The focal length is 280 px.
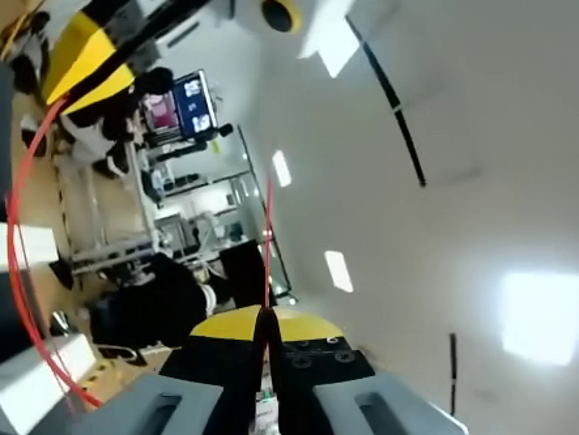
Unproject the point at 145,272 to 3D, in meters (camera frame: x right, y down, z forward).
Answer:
(-1.591, 0.652, 2.757)

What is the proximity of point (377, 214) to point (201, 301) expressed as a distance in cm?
182.4

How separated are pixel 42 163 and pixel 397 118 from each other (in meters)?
2.71

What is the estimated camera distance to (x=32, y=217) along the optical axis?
3.864 ft

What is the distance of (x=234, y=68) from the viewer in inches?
141.66

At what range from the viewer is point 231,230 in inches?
242.06

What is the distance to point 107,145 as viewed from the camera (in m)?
1.60

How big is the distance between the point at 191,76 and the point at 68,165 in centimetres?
138.0

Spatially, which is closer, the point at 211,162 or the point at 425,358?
the point at 425,358

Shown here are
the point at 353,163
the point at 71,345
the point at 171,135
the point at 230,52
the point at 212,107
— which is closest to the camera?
the point at 71,345

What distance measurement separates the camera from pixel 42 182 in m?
1.37

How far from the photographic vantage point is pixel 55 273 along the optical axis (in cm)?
131.9

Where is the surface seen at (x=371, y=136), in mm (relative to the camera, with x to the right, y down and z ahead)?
(727, -689, 2255)

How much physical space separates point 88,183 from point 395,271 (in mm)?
2984

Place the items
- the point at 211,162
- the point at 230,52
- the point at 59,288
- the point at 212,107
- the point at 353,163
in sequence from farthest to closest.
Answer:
the point at 211,162, the point at 230,52, the point at 353,163, the point at 212,107, the point at 59,288

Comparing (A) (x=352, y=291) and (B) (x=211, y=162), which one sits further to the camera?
(B) (x=211, y=162)

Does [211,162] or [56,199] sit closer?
[56,199]

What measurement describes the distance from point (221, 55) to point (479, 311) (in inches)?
156.27

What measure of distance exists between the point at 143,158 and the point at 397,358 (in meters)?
3.38

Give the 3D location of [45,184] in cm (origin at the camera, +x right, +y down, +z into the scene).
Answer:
(-175.9, -18.3, 140.1)

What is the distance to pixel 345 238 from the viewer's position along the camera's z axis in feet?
11.13

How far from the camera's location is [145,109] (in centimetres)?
210.7

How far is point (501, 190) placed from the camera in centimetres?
122.0
